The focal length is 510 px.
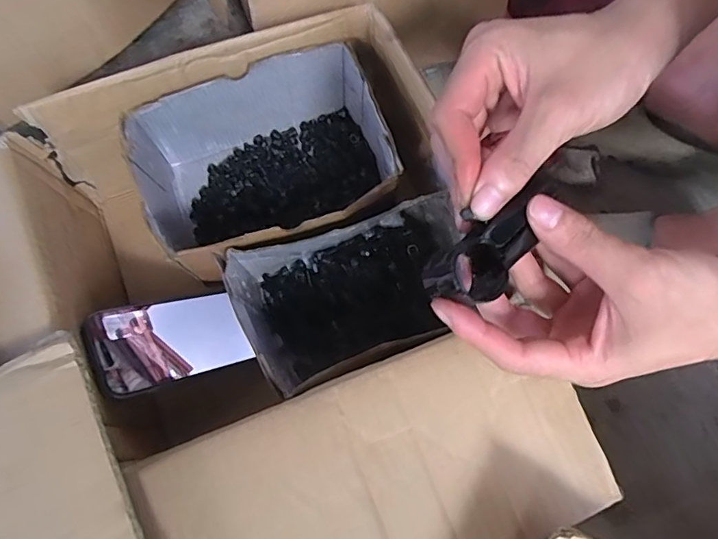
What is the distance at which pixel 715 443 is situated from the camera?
1.553 ft

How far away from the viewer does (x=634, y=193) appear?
0.534 m

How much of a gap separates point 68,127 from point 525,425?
0.428 meters

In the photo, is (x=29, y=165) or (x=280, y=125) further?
(x=280, y=125)

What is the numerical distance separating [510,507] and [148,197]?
1.318ft

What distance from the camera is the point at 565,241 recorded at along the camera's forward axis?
0.809 ft

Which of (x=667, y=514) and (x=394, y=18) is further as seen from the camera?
(x=394, y=18)

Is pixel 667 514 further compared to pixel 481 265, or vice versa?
pixel 667 514

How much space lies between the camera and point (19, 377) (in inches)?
12.42

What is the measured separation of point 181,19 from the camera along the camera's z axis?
0.602m

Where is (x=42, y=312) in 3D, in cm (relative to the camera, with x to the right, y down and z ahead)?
(-21.8, 3.0, 35.0)

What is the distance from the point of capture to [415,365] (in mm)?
333

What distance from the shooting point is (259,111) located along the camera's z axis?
490 mm

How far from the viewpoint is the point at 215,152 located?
0.521 meters

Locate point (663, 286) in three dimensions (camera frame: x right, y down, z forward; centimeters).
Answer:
(13.8, 0.8, 23.1)

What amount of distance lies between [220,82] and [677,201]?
0.474 m

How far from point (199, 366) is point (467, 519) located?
9.11 inches

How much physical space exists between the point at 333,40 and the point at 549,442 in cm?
36.5

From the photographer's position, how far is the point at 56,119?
0.418m

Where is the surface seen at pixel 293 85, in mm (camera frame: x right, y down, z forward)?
(-61, -172, 475)

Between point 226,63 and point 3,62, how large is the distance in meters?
0.251

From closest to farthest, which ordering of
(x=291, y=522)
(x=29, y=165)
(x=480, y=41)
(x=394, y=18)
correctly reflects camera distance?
1. (x=480, y=41)
2. (x=291, y=522)
3. (x=29, y=165)
4. (x=394, y=18)

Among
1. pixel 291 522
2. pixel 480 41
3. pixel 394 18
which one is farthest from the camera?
pixel 394 18
